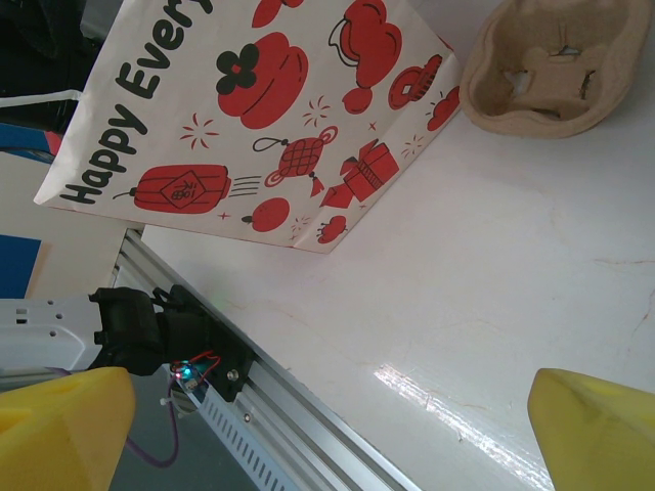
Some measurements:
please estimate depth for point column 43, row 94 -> Approximately 20.1 centimetres
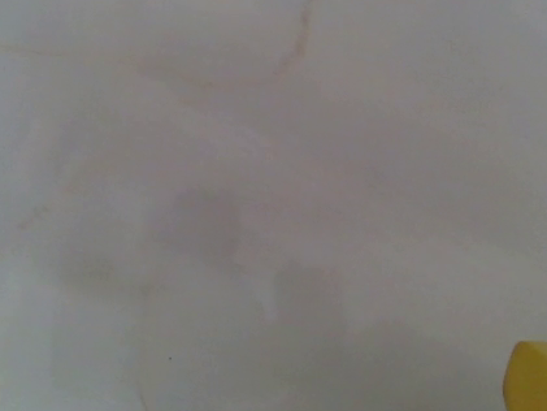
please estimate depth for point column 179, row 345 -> Approximately 16.5 centimetres
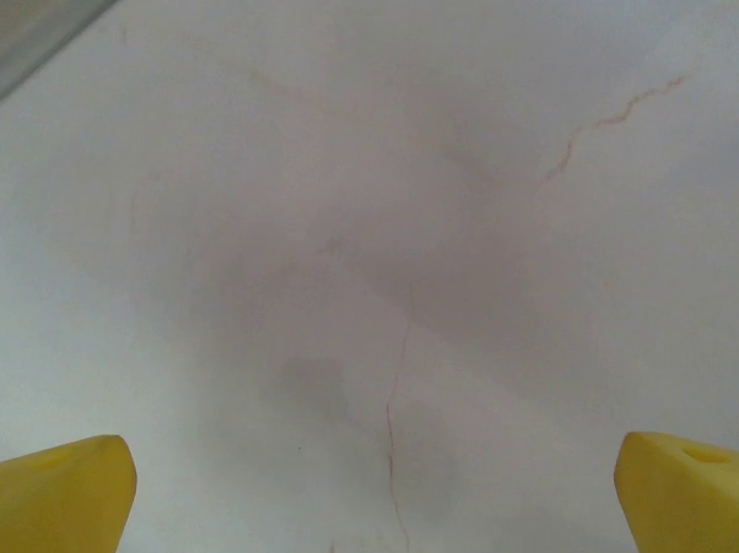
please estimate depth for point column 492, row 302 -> Approximately 18.5 centimetres
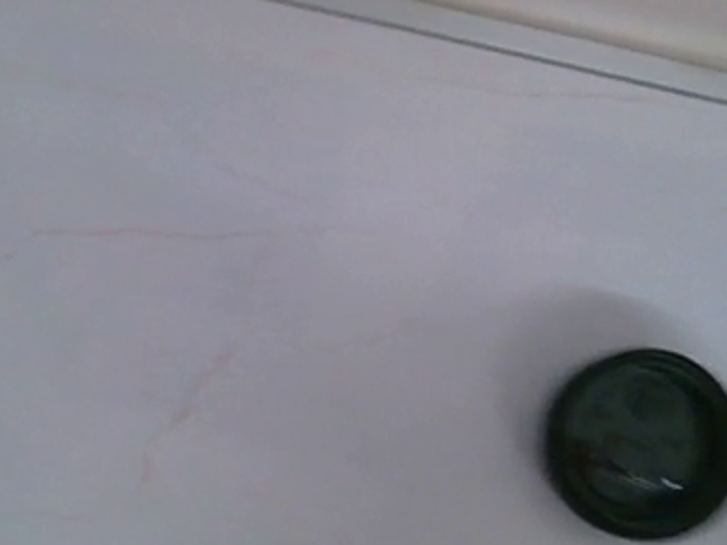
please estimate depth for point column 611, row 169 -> Approximately 52.6 centimetres
